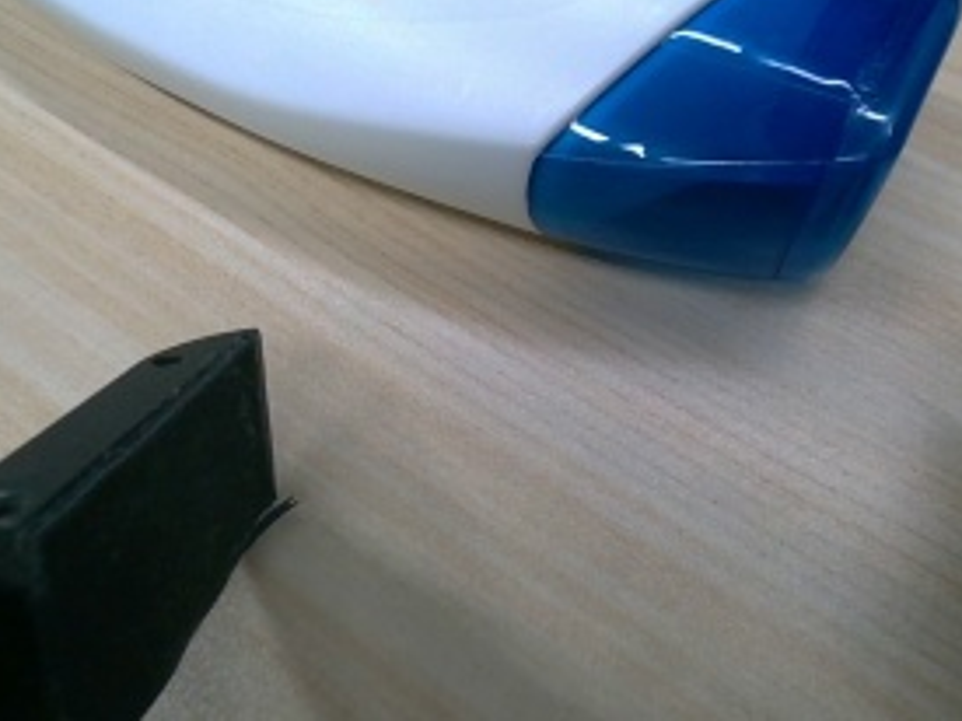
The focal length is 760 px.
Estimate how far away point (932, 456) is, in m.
0.098
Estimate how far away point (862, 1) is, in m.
0.089
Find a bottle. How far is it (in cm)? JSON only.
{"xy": [610, 61], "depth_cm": 8.9}
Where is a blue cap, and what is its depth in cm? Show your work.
Position in the image: (715, 169)
Edge pixels: (643, 59), (886, 167)
Apparent size = sqrt((886 - 643)**2 + (167 - 59)**2) = 266 px
Physical size ~ 3.0 cm
Depth = focal length * physical size / apparent size = 760 * 3.0 / 266 = 8.6 cm
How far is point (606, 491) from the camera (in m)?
0.096
